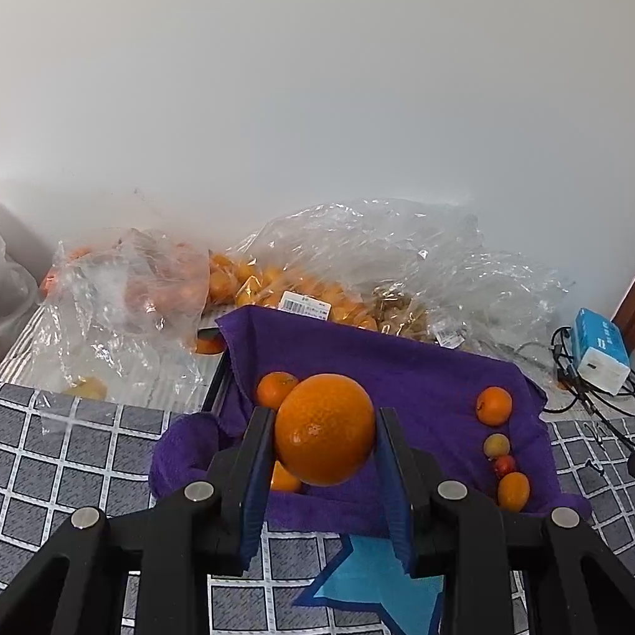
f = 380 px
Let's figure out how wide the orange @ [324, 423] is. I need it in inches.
1.1 in
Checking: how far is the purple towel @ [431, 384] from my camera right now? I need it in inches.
16.1 in
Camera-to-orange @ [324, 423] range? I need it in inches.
4.1 in
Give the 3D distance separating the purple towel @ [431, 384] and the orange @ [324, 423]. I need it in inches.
13.0 in
